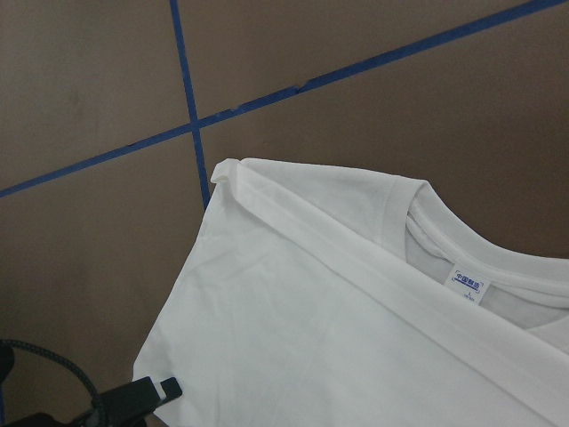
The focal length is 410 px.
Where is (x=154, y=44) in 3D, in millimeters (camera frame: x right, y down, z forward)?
(-153, -194, 477)

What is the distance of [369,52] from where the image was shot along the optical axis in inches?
14.81

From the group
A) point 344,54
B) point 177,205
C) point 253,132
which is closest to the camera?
point 344,54

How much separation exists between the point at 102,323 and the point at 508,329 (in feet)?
1.423

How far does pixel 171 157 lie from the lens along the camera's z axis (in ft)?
1.512

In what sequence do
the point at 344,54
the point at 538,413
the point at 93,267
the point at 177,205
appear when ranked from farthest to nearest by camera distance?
the point at 93,267 > the point at 177,205 > the point at 344,54 > the point at 538,413

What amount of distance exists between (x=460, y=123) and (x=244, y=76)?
0.217m

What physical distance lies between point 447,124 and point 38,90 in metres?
0.523

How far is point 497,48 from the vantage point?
0.336 metres

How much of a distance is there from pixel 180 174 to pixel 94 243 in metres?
0.151

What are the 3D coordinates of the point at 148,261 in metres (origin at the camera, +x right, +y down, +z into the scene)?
(-0.157, 0.056, 0.470)

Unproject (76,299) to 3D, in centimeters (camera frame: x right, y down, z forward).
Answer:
(-26.1, 10.9, 51.4)

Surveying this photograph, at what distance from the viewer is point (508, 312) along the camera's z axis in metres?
0.329

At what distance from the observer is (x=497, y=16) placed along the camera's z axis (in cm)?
33.6

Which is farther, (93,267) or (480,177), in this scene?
(93,267)

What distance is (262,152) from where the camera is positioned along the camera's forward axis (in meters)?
0.416

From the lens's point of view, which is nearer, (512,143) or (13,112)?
(512,143)

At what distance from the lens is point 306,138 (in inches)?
15.65

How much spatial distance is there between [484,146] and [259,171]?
206 mm

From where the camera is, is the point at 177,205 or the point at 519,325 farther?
the point at 177,205

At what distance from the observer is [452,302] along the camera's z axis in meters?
0.342

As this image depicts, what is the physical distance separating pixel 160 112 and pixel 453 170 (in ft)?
1.050

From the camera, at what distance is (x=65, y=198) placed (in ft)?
1.727
